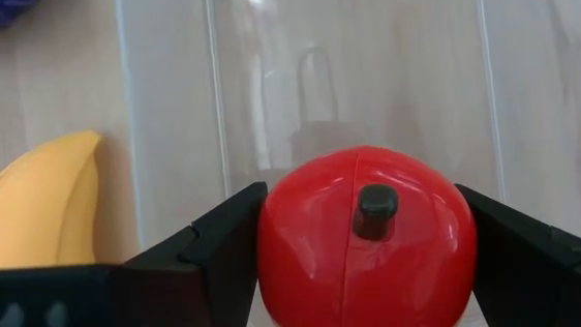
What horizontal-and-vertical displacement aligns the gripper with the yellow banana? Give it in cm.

left by 10.6cm, up by 0.5cm

